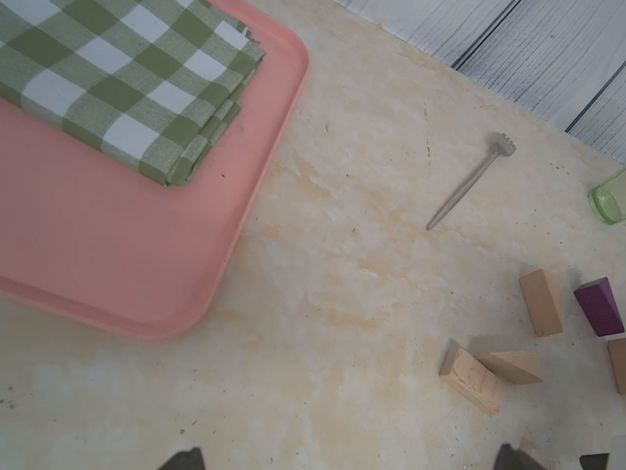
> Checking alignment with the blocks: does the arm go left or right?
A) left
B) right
B
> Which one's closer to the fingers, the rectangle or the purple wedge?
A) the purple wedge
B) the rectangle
B
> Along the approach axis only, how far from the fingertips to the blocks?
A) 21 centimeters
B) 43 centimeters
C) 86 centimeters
A
